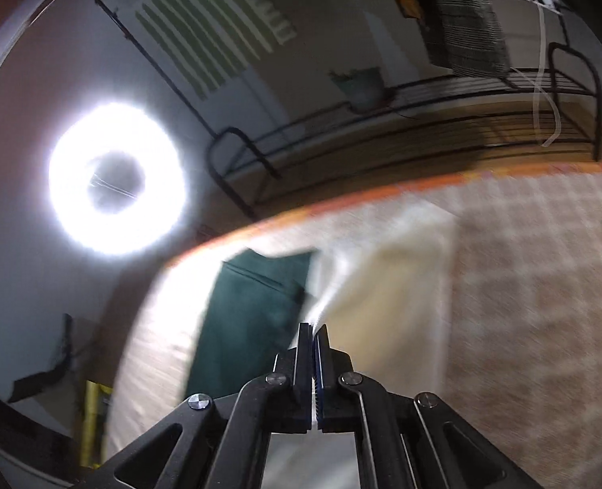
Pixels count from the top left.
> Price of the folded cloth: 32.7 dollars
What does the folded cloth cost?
32.7 dollars
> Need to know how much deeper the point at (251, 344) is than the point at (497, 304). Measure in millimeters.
95
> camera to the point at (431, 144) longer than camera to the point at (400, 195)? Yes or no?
Yes
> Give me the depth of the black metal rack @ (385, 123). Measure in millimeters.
988
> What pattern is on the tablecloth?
Checked or plaid
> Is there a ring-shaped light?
Yes, a bright one
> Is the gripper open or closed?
The gripper is closed.
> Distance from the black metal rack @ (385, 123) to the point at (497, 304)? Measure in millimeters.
1077
